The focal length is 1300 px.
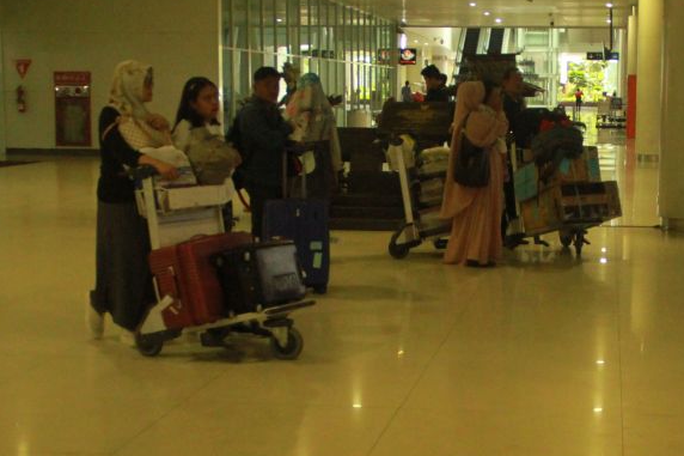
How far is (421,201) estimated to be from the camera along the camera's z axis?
11650mm

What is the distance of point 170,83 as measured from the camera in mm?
30455

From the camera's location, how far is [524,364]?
692 centimetres

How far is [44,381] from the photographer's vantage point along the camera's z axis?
668 cm

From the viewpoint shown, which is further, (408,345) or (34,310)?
(34,310)

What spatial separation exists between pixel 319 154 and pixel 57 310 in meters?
3.02

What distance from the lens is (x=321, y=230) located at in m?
9.33

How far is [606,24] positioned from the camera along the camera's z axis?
56.5 m

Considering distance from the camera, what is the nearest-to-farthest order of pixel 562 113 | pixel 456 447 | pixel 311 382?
pixel 456 447 → pixel 311 382 → pixel 562 113

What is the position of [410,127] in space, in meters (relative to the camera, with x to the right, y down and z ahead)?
(0.73, -1.06, 13.86)

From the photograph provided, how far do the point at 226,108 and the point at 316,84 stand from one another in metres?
21.3

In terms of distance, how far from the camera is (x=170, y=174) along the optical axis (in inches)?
286

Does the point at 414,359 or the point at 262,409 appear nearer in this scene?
the point at 262,409

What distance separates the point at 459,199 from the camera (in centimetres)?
1087

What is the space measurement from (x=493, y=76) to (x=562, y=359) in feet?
16.5

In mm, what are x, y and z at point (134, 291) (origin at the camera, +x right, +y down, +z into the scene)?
(-1173, 366, 7556)

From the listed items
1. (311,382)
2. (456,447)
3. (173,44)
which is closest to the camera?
(456,447)

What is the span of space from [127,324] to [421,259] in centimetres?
446

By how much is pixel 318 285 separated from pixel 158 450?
4.19 m

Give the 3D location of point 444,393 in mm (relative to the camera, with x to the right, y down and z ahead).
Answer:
(495, 804, 6281)

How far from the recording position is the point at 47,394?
6.39m

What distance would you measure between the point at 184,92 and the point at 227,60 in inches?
924

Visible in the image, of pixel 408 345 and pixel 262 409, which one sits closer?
pixel 262 409
